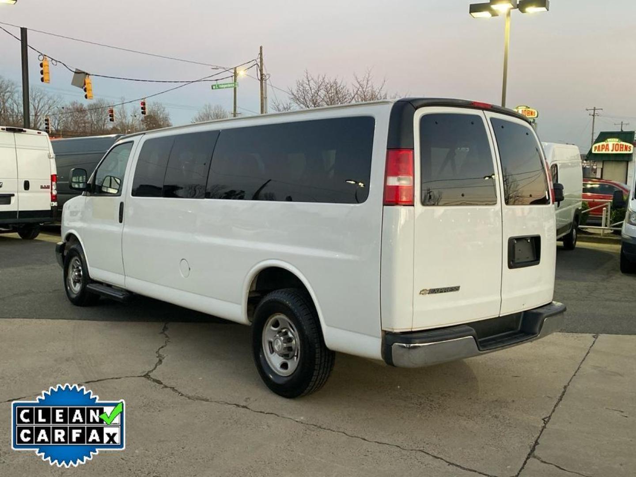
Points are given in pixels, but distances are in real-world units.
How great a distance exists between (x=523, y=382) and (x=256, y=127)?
3.08 m

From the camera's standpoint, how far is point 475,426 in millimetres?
3914

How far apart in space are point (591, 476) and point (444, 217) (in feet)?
5.71

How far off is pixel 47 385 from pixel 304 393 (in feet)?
6.70

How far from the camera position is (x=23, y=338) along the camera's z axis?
228 inches

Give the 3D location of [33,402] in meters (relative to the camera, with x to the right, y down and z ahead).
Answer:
(-2.07, 1.19, 4.17)

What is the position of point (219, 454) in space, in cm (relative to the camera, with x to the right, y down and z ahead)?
(-60, 131, 348)

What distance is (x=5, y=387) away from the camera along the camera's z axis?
4445mm

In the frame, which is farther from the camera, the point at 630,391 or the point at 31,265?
the point at 31,265

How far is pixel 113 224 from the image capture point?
248 inches

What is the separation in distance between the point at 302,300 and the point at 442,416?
4.26 ft

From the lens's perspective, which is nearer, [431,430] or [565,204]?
[431,430]

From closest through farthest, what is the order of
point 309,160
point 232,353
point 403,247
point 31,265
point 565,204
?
point 403,247 < point 309,160 < point 232,353 < point 31,265 < point 565,204

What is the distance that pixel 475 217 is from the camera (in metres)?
3.95

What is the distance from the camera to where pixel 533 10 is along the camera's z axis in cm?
1369

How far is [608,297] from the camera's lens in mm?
8172

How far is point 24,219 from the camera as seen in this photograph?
1308cm

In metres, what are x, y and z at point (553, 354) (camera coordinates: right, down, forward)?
(2.27, 1.12, 5.53)

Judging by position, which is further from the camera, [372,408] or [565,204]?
[565,204]

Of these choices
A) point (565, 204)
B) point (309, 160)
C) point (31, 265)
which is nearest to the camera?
point (309, 160)

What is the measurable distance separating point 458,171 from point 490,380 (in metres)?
1.94

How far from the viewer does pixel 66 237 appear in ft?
24.2

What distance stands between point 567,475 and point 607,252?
437 inches
